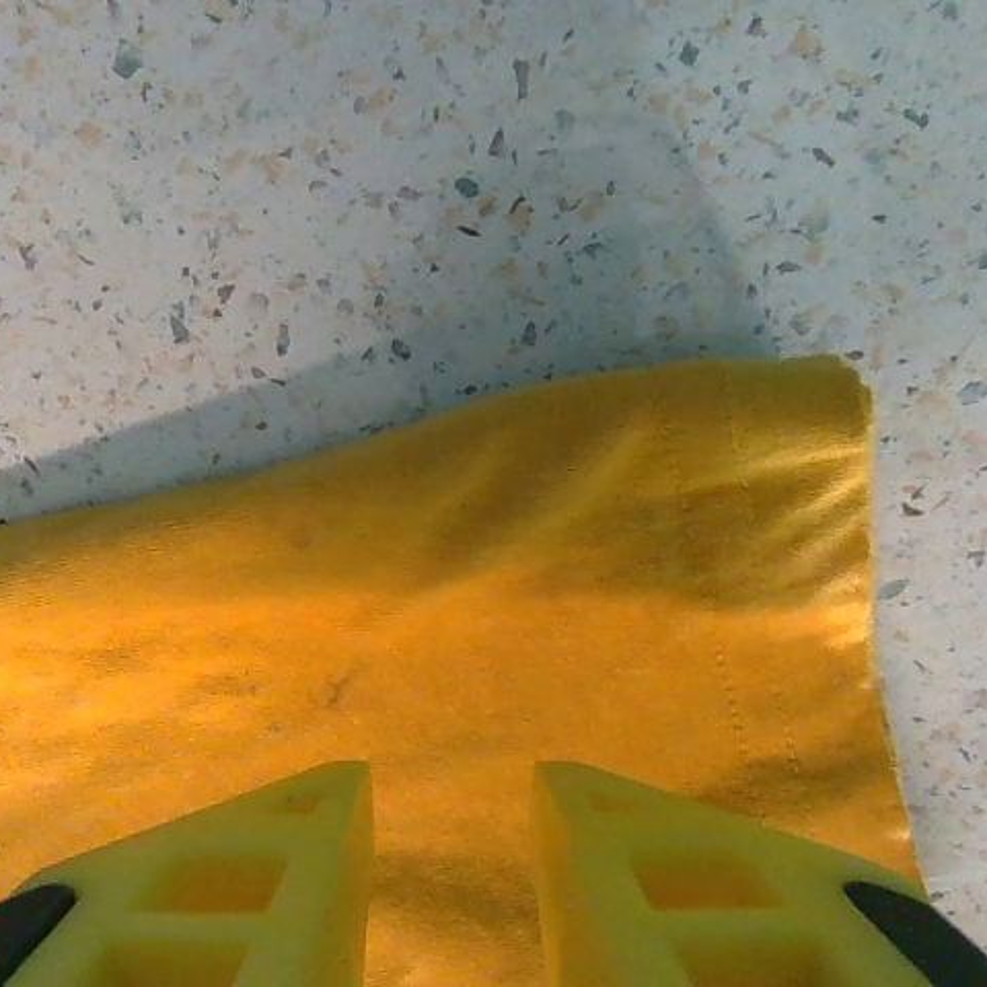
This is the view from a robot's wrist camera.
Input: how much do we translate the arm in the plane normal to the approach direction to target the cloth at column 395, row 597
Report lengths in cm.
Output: Left: 0.8cm / up: 0.4cm.
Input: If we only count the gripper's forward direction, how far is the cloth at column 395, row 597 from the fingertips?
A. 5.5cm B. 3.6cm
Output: B
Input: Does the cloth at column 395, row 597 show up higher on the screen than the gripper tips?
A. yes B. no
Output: A
